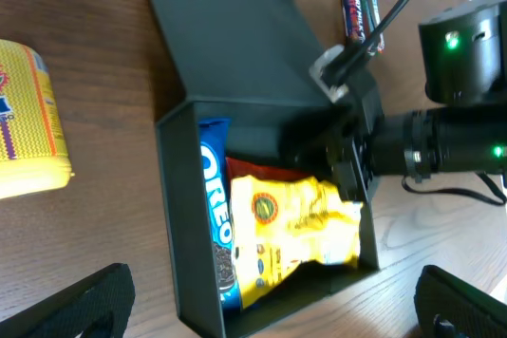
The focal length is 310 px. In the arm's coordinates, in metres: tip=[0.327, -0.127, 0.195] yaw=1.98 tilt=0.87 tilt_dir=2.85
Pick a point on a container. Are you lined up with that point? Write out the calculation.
Container: pixel (17, 160)
Where the gripper would land if it went straight down: (119, 242)
Error right in the picture: about -0.070 m
Error up in the picture: about 0.051 m
Picture right, in the arm's axes = (cos(yaw), sin(yaw)) = (cos(1.98), sin(1.98)) = (-0.398, 0.917)
Picture up, in the arm's axes = (-sin(yaw), cos(yaw)) = (-0.917, -0.398)
Move = error right * picture right + error up * picture up = -0.070 * (-0.398, 0.917) + 0.051 * (-0.917, -0.398) = (-0.019, -0.084) m
Goal = tip + move = (0.327, -0.127) + (-0.019, -0.084) = (0.308, -0.211) m
Length of the move = sqrt((-0.019)^2 + (-0.084)^2) = 0.086 m
Lined up (within 0.02 m)? 0.086 >= 0.02, so no
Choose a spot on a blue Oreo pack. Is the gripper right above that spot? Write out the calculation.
Blue Oreo pack: pixel (214, 127)
Where the gripper would land if it went straight down: (119, 242)
Error right in the picture: about 0.062 m
Error up in the picture: about 0.102 m
Picture right, in the arm's axes = (cos(yaw), sin(yaw)) = (cos(1.98), sin(1.98)) = (-0.398, 0.917)
Picture up, in the arm's axes = (-sin(yaw), cos(yaw)) = (-0.917, -0.398)
Move = error right * picture right + error up * picture up = 0.062 * (-0.398, 0.917) + 0.102 * (-0.917, -0.398) = (-0.118, 0.016) m
Goal = tip + move = (0.327, -0.127) + (-0.118, 0.016) = (0.209, -0.111) m
Length of the move = sqrt((-0.118)^2 + 0.016^2) = 0.119 m
Lined up (within 0.02 m)? 0.119 >= 0.02, so no
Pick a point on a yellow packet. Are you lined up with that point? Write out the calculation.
Yellow packet: pixel (293, 221)
Where the gripper would land if it went straight down: (119, 242)
Error right in the picture: about 0.140 m
Error up in the picture: about 0.020 m
Picture right, in the arm's axes = (cos(yaw), sin(yaw)) = (cos(1.98), sin(1.98)) = (-0.398, 0.917)
Picture up, in the arm's axes = (-sin(yaw), cos(yaw)) = (-0.917, -0.398)
Move = error right * picture right + error up * picture up = 0.140 * (-0.398, 0.917) + 0.020 * (-0.917, -0.398) = (-0.074, 0.120) m
Goal = tip + move = (0.327, -0.127) + (-0.074, 0.120) = (0.253, -0.007) m
Length of the move = sqrt((-0.074)^2 + 0.120^2) = 0.141 m
Lined up (within 0.02 m)? 0.141 >= 0.02, so no
